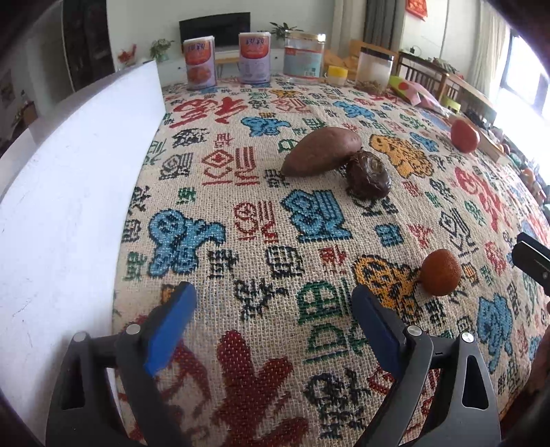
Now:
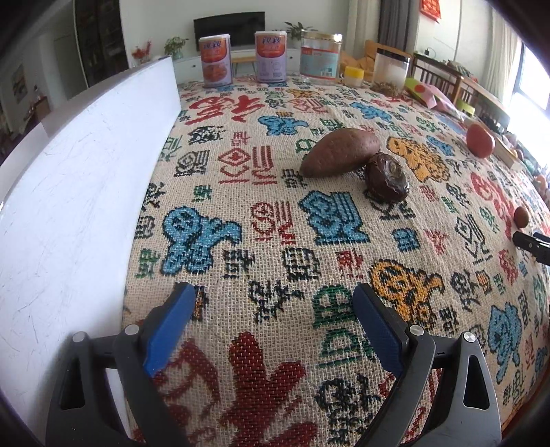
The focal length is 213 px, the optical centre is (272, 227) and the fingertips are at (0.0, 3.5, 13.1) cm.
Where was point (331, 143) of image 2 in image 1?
[312, 142]
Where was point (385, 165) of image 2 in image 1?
[367, 162]
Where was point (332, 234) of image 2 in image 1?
[314, 232]
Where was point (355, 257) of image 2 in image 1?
[337, 253]
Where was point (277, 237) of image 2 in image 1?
[260, 236]
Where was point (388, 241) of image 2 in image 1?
[371, 237]
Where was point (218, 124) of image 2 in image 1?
[201, 127]
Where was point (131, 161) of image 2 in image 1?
[117, 166]
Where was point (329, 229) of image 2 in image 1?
[311, 227]
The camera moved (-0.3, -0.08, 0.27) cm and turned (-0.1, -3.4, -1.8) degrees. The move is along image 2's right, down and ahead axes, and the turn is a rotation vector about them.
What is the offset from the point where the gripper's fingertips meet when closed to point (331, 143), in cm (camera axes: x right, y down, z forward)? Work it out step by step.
In image 1: (312, 142)
Lens distortion: small
With the camera's turn undone = (312, 142) rotated by (0.1, 3.4, 1.8) degrees = (328, 142)
Disparity in x = 328 - 331 = -3 px, too small to triangulate
Depth ≈ 15.9 cm
Right of the camera ≈ 4.8 cm
Down from the camera ≈ -6.9 cm
Offset = (right, down, depth) - fingertips = (4.8, -6.9, 15.9) - (0.0, 3.5, 13.1) = (4.8, -10.4, 2.8) cm
Would closing now pinch that exact spot? no
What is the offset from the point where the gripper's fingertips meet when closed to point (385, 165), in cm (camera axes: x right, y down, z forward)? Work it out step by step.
In image 1: (367, 162)
Lens distortion: too large to triangulate
Depth ≈ 15.2 cm
Right of the camera ≈ 9.3 cm
Down from the camera ≈ -5.1 cm
Offset = (right, down, depth) - fingertips = (9.3, -5.1, 15.2) - (0.0, 3.5, 13.1) = (9.3, -8.6, 2.1) cm
Would closing now pinch that exact spot? no
